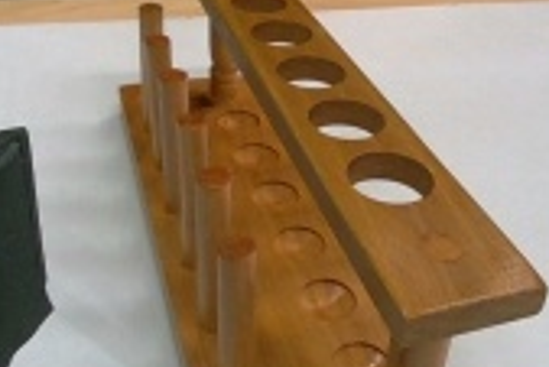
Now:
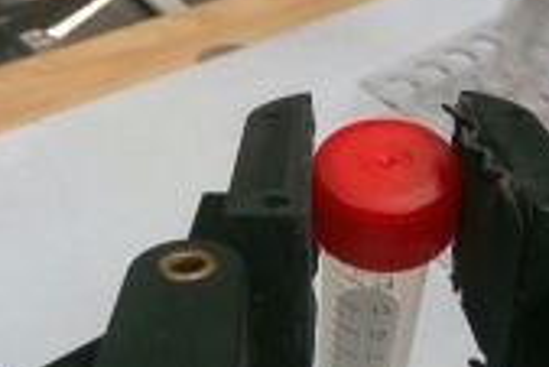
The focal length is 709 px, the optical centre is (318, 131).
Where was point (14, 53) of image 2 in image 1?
hidden
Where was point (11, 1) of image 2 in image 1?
hidden
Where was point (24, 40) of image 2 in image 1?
hidden
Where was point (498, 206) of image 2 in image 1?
on the gripper
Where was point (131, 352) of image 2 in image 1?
on the gripper
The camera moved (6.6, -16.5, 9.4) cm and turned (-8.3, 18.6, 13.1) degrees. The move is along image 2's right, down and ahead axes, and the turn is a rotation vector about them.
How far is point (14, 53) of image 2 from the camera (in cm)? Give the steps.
In image 1: hidden, so can't triangulate
Estimated depth ≈ 154.7 cm
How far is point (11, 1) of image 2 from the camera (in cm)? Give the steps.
In image 1: hidden, so can't triangulate
Estimated depth ≈ 171.7 cm
